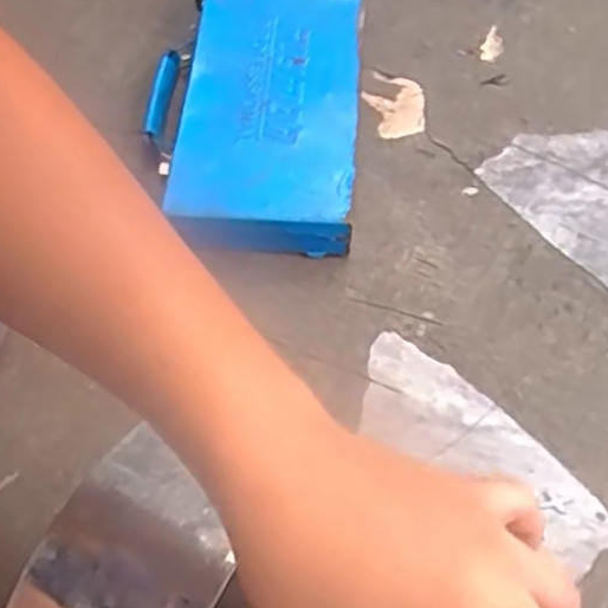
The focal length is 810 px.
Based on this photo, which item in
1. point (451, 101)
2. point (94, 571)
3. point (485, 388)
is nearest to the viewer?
point (94, 571)

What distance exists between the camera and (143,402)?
310 millimetres

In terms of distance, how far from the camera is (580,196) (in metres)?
0.68

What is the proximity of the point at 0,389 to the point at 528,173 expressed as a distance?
465mm

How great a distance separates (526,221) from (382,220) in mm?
117

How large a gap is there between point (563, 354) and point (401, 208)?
0.17 meters

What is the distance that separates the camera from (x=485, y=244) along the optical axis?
0.66 m

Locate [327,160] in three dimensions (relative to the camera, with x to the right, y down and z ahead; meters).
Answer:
(0.018, -0.115, 0.639)

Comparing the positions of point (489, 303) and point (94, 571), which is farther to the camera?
point (489, 303)

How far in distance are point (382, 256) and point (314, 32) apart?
0.721ft

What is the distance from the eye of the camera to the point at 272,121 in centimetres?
66.9

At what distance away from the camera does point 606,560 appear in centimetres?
55.0

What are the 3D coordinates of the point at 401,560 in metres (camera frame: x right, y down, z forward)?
(0.033, 0.086, 0.280)

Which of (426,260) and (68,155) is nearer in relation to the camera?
(68,155)

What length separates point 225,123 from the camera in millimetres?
672

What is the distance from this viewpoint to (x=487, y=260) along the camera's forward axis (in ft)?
2.14

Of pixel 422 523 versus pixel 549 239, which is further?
pixel 549 239

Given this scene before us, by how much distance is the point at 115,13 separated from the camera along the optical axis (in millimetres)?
812

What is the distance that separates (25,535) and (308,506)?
323 millimetres

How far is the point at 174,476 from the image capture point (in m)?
0.41

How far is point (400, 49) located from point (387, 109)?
0.270ft

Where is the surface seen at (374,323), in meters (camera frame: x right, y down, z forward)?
(0.054, 0.014, 0.626)

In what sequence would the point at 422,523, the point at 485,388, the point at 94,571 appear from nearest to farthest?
the point at 422,523 → the point at 94,571 → the point at 485,388
